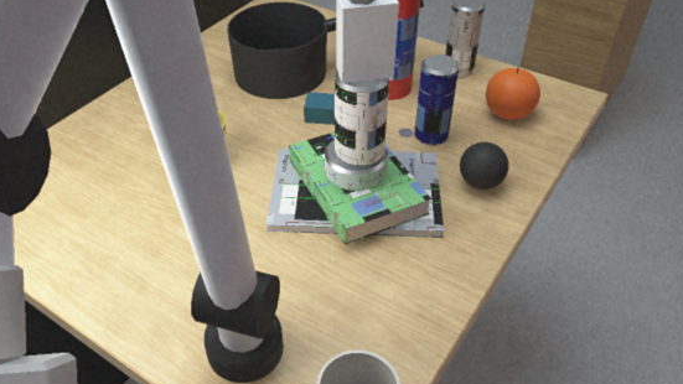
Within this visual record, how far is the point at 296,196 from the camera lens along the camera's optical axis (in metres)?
0.874

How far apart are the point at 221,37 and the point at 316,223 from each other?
549 millimetres

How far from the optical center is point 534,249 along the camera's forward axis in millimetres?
1787

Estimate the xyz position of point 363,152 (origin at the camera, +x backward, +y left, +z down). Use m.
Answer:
(-0.804, -0.027, -0.050)

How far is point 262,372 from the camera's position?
67.4 centimetres

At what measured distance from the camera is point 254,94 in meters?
1.069

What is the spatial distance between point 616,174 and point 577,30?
1.623 ft

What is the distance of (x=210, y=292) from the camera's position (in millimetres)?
605

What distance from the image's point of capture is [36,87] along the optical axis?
347 mm

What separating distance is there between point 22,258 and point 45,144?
1.610 ft

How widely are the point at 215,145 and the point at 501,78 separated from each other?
64.4 cm

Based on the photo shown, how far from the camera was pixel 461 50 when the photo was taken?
1.068 metres

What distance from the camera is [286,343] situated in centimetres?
71.8

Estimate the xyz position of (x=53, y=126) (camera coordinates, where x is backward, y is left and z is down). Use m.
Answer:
(-1.007, 0.472, -0.106)
